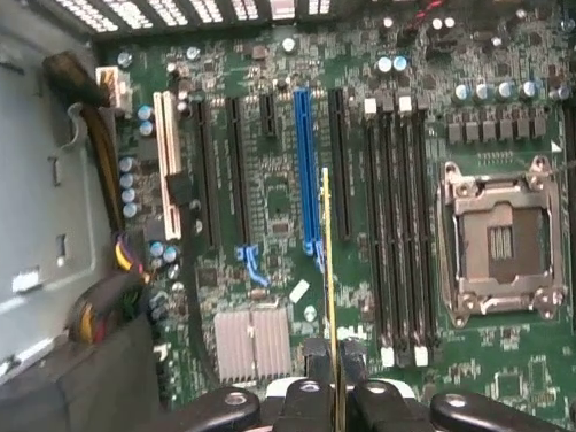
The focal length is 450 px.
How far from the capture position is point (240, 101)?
0.870ft

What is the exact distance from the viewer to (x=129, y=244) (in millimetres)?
256

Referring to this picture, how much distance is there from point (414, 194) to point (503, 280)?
0.08 meters

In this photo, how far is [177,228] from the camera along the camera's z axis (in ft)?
0.87

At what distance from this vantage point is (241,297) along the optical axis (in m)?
0.28

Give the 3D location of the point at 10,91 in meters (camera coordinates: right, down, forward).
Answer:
(-0.116, -0.052, 0.190)

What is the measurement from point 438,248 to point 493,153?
0.221 ft

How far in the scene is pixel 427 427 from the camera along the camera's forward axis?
8.9 centimetres

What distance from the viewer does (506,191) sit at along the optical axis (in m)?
0.27

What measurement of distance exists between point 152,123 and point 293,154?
86mm

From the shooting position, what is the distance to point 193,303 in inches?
10.94

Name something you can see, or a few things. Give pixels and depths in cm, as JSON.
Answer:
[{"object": "motherboard", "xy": [280, 200], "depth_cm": 27.8}]

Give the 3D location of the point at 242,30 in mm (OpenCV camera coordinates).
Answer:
(-27, -112, 271)

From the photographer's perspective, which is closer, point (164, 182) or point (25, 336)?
point (25, 336)

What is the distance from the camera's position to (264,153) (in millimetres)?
276

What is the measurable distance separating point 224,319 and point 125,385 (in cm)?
6.9

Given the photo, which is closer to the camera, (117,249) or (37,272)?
(37,272)
